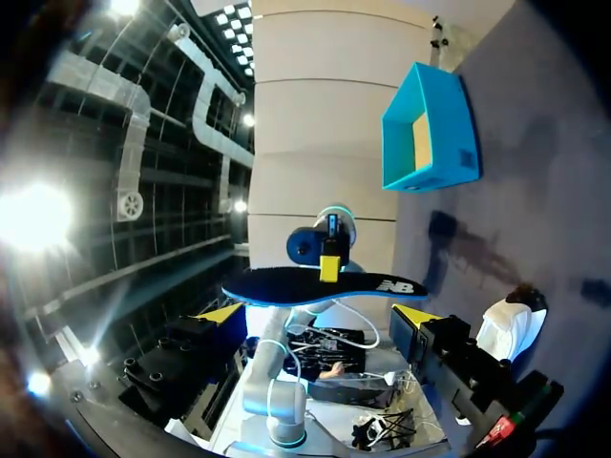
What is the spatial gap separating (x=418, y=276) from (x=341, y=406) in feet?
9.639

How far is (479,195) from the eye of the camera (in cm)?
34.1

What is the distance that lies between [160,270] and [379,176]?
195.81 inches

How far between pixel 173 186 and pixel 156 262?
1.864 m

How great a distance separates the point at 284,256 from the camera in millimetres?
2044

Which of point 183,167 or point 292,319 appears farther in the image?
point 183,167

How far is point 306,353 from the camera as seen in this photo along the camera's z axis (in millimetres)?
1411

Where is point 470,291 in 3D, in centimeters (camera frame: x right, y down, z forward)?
(35.4, 13.3, 36.0)

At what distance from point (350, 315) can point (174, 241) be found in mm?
4597

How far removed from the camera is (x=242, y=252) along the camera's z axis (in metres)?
6.248

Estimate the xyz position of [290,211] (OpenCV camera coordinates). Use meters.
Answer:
(-0.276, -0.228, 1.941)

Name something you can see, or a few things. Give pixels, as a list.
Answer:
- insole (315, 287)

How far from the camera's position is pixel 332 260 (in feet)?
1.037

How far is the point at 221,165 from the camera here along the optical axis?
16.457ft

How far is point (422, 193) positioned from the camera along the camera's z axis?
0.647 meters

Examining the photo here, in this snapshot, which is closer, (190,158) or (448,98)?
(448,98)

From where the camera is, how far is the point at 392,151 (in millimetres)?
681

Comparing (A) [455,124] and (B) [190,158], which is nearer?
(A) [455,124]
